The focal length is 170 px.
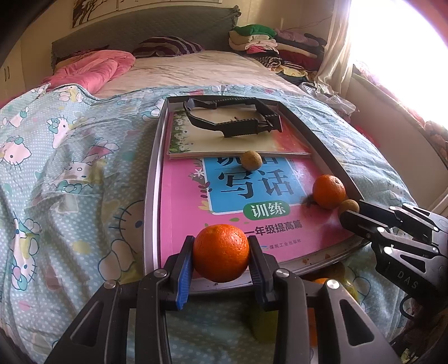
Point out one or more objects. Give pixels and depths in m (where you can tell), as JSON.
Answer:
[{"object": "quilt", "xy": [69, 182]}, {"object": "orange", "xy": [221, 257], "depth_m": 0.095}, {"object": "grey tray", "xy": [152, 196], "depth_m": 0.143}, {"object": "pink book", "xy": [182, 213], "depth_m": 0.157}]

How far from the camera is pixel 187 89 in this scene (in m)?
0.36

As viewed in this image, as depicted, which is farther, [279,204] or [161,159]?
[161,159]

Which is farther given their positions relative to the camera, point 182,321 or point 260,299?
point 182,321

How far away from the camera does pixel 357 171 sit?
0.23m

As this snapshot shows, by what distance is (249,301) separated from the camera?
11.8cm

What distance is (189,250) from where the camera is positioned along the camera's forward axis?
103 millimetres

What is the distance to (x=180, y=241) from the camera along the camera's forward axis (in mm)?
140

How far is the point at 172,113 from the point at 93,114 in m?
0.21

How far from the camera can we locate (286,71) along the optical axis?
3.942ft

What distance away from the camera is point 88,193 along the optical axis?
156 mm

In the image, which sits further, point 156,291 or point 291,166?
point 291,166

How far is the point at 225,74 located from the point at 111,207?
0.65 meters

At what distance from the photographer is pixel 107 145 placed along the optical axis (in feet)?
0.66

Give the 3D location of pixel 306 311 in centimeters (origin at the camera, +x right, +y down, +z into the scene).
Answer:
(3.4, 4.6, 5.1)

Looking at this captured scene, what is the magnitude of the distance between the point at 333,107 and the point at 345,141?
110.0 centimetres

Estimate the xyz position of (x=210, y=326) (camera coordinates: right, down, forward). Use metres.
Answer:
(-0.008, 0.097, 0.100)

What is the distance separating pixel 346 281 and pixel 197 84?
21.94 inches
